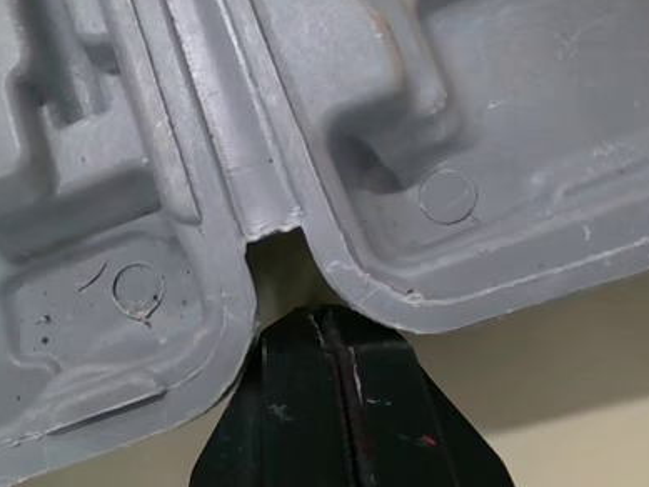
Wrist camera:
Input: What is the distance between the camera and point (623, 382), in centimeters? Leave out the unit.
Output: 10.0
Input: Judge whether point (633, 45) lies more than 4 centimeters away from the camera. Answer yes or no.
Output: Yes
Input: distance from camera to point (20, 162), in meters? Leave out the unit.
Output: 0.088
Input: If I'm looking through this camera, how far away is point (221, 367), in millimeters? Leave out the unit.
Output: 78
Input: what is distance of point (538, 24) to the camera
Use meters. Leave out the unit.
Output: 0.101
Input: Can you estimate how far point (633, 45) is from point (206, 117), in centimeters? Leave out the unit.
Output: 6.2
